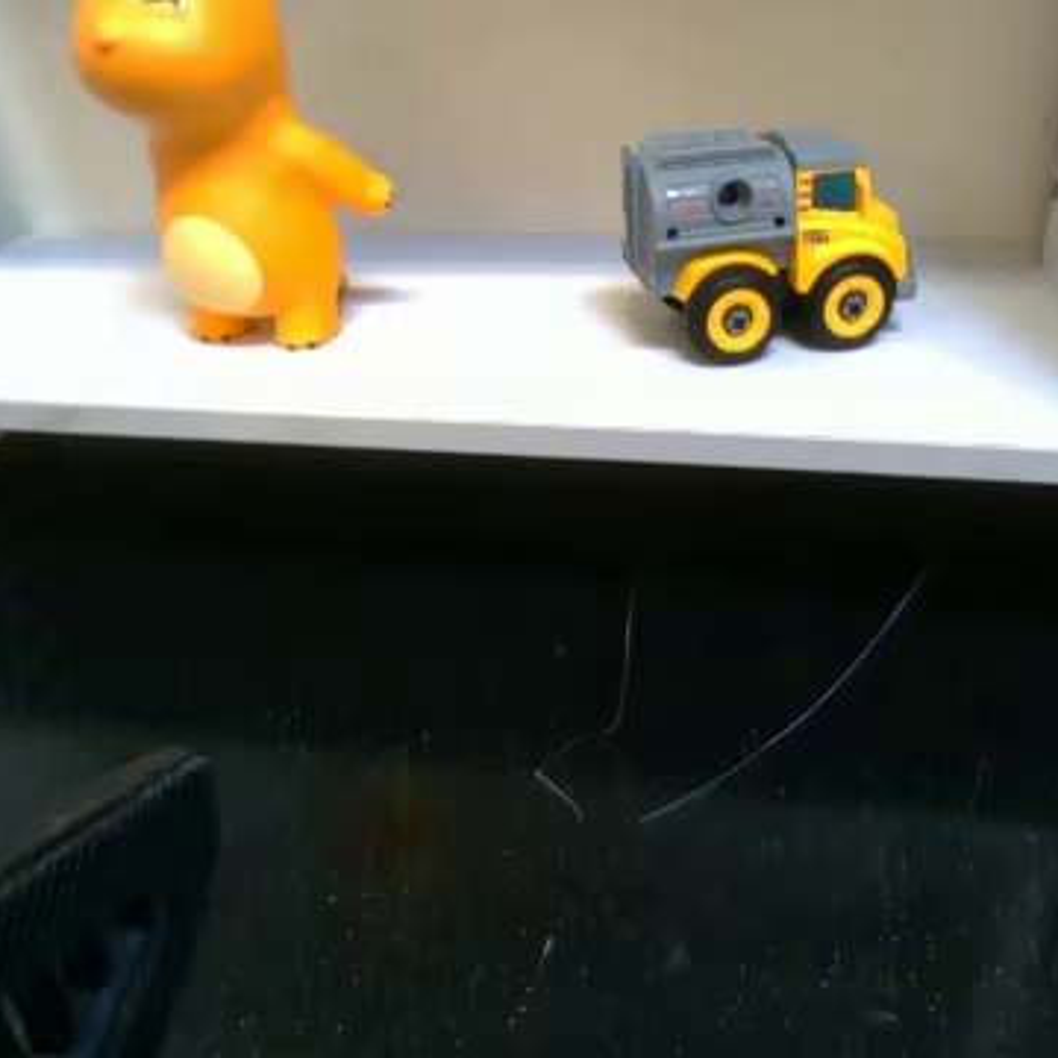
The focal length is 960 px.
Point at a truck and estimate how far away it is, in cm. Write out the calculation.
Location: (765, 236)
Edge pixels: (755, 134), (777, 329)
Size in the image = √((777 - 755)² + (329 - 134)²) = 196 px
Physical size ≈ 6.5 cm
Distance = focal length · physical size / size in the image = 960 · 6.5 / 196 = 31.8 cm
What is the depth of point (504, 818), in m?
0.287
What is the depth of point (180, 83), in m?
0.301
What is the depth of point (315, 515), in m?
0.436
